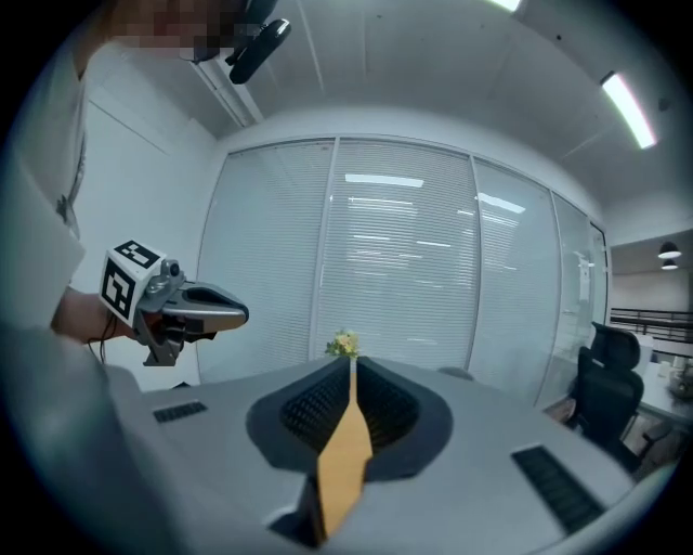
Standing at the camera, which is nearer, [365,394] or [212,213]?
[365,394]

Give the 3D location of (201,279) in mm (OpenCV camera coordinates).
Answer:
(-1226, 28, 1065)

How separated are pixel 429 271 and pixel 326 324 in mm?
739

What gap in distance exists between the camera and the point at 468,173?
3.322 ft

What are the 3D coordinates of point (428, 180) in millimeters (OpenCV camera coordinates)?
(558, -692, 1026)

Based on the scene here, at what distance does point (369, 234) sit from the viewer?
1025mm

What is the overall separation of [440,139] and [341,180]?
93.0 cm

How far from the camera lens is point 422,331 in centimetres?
96.9

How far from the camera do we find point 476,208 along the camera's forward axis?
3.254ft

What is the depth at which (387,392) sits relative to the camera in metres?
0.08

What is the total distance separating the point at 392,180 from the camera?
1.04 metres

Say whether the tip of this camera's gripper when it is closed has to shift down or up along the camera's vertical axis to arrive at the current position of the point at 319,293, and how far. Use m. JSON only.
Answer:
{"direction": "down", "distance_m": 0.058}

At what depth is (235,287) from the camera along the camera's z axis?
1044 millimetres

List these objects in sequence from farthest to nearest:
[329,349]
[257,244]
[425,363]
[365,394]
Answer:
[257,244] > [425,363] > [329,349] > [365,394]

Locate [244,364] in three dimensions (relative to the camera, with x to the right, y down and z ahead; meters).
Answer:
(-0.801, 0.666, 1.005)

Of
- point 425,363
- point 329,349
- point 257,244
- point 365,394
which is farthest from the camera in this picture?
point 257,244

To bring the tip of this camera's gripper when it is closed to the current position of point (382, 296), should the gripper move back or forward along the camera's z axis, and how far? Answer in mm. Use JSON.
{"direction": "forward", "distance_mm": 891}

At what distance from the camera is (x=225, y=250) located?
106.8cm

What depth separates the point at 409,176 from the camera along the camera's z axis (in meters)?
1.03

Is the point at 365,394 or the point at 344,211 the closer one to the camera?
the point at 365,394

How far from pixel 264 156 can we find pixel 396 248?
1.33 metres

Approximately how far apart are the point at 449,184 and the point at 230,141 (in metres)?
2.08

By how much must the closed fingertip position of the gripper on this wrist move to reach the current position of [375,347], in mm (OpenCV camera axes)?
(158, 402, 873)

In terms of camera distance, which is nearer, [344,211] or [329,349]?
[329,349]

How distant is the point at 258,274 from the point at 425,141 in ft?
5.33

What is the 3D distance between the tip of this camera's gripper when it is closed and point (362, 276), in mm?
909

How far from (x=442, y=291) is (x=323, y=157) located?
50.65 inches
